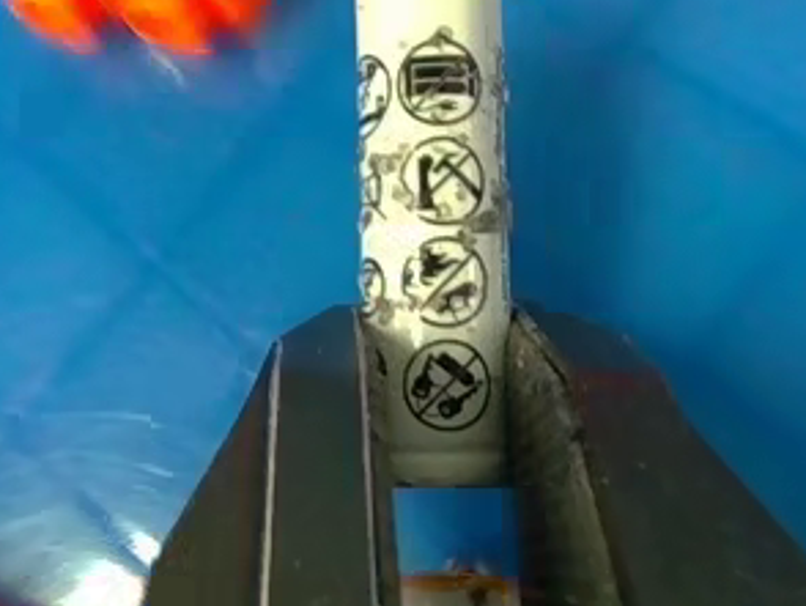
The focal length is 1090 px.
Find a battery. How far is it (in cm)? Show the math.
Pixel: (431, 89)
Edge pixels: (362, 217), (507, 215)
Apparent size = sqrt((507 - 362)**2 + (217 - 215)**2) = 145 px
Actual size ~ 1.3 cm
Distance from the camera = focal length * actual size / apparent size = 1090 * 1.3 / 145 = 9.8 cm
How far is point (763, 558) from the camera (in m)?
0.065
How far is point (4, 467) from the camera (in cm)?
12.8
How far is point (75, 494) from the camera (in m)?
0.125
